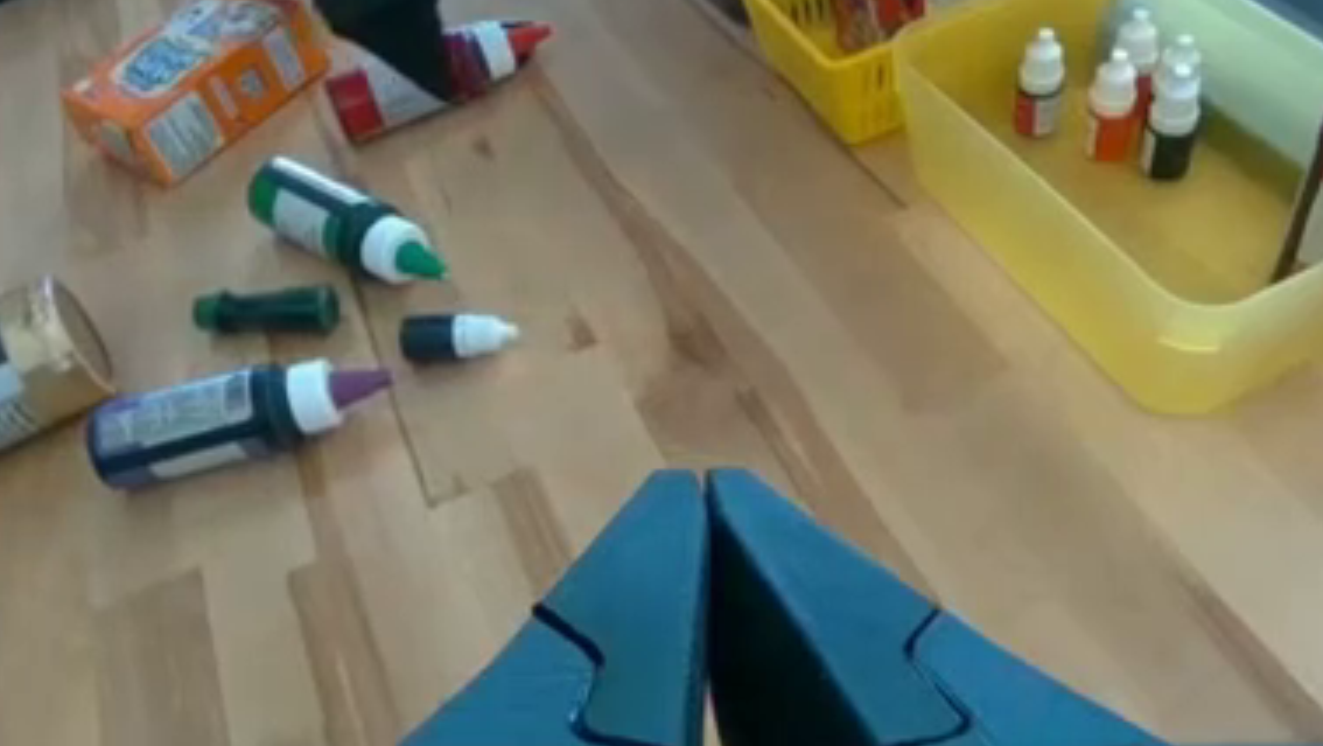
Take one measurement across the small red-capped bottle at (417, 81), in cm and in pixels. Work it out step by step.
Real size ~ 11.9 cm
Edge pixels: (336, 114), (547, 30)
Size in the image = sqrt((547 - 336)**2 + (114 - 30)**2) = 227 px
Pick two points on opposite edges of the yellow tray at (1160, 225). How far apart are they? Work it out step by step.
Real size ~ 13.7 cm
Edge pixels: (1032, 292), (1294, 30)
Size in the image = sqrt((1294 - 1032)**2 + (292 - 30)**2) = 371 px
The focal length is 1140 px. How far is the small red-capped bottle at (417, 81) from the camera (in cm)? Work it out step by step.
Distance from the camera = focal length * real size / size in the image = 1140 * 11.9 / 227 = 59.8 cm
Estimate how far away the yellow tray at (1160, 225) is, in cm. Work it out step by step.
Distance from the camera = focal length * real size / size in the image = 1140 * 13.7 / 371 = 42.1 cm
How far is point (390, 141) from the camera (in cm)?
58.6
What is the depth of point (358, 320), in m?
0.50
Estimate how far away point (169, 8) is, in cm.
73.4
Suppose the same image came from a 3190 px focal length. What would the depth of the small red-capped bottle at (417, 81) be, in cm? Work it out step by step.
Distance from the camera = focal length * real size / size in the image = 3190 * 11.9 / 227 = 167.2 cm
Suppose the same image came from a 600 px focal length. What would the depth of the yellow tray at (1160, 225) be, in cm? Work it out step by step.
Distance from the camera = focal length * real size / size in the image = 600 * 13.7 / 371 = 22.2 cm
